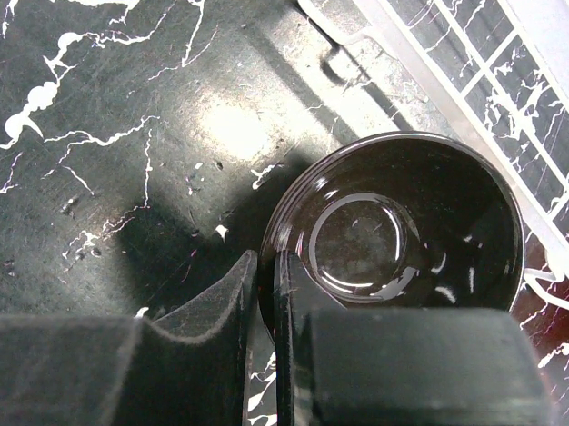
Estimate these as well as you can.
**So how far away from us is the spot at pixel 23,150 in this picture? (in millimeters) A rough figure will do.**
153 mm.

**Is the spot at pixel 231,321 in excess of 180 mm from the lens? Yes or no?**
No.

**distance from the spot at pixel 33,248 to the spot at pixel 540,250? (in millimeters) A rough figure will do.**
300 mm.

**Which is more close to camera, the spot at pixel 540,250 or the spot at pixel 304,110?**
The spot at pixel 304,110.

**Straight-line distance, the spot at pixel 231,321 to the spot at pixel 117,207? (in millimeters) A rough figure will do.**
115 mm.

